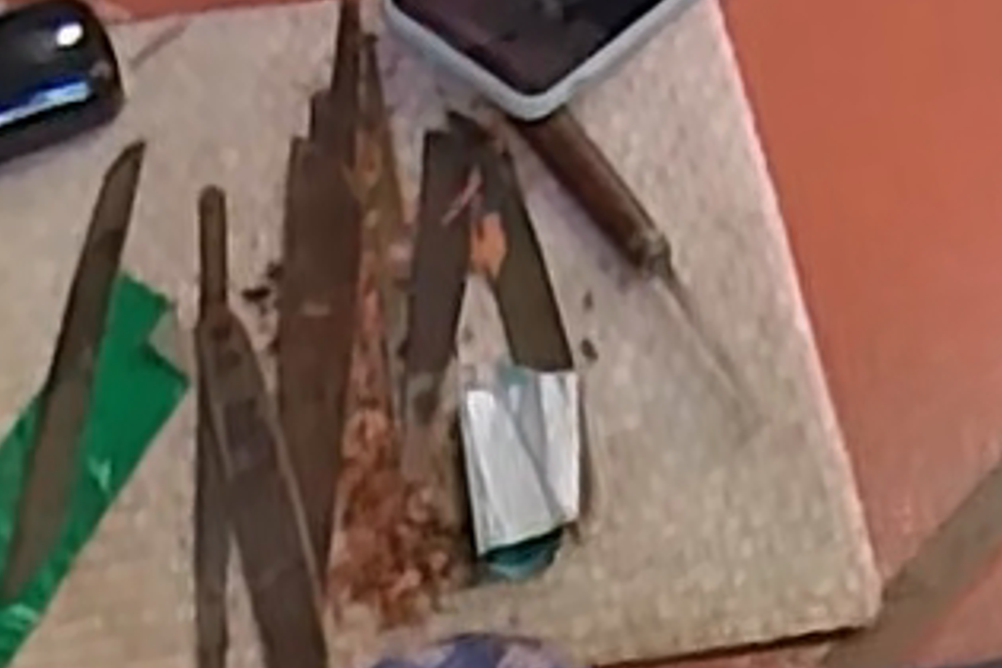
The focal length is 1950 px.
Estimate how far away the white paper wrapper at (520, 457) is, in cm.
62.8
